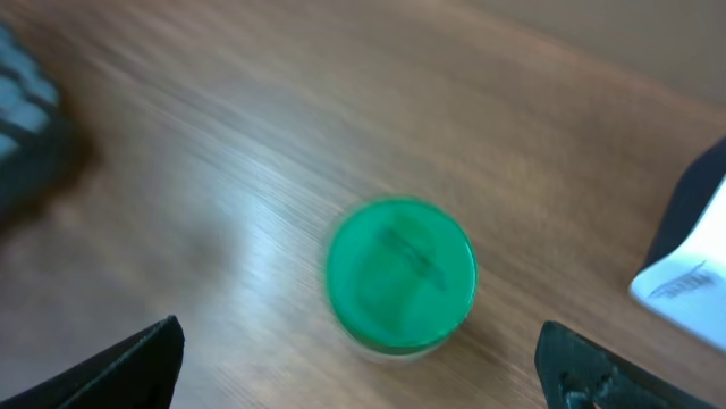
> Distance, the spot at column 50, row 170 to the spot at column 288, row 322 (cm)? Number only.
21.4
> Quick check: how far is the spot at column 340, row 174 from the spot at column 601, row 312 (cm)? Number only.
20.7
> Can you estimate how far the spot at column 251, row 234 is from the spot at column 648, row 277 (cm)? Number only.
25.6
> Which one's nearer, the spot at column 601, row 312 or the spot at column 653, row 115?
spot at column 601, row 312
> So is the spot at column 50, row 170 further from the camera than 53 cm, would you say? Write 1 for yes and 0 for no.
0
> Is the spot at column 340, row 174 farther from the camera than the spot at column 288, row 322, or is it the other way around?
spot at column 340, row 174
> Which object lies further away from the lens, the spot at column 251, row 234 or the spot at column 648, row 277?
spot at column 251, row 234
